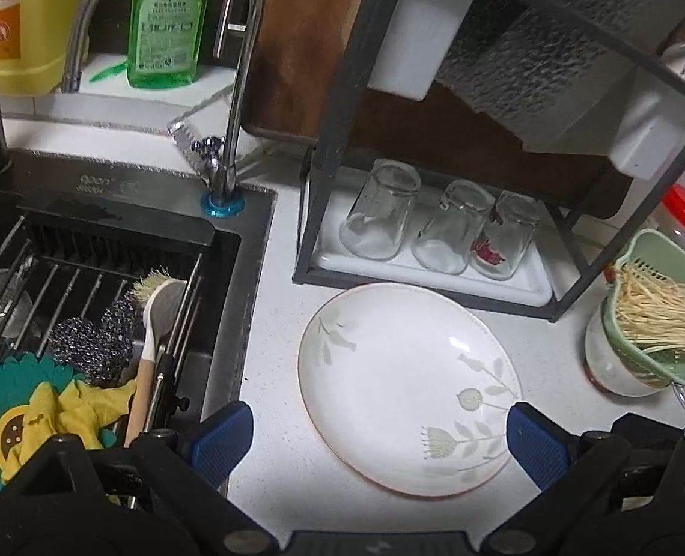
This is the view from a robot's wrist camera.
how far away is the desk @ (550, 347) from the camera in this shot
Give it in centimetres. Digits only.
43.6

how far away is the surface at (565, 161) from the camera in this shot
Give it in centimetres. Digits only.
40.6

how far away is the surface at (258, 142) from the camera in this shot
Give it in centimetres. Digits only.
46.1

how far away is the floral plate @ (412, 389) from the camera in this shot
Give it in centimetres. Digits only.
36.0

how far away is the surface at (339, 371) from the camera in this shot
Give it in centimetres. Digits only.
34.9

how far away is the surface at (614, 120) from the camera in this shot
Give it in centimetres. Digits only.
30.2

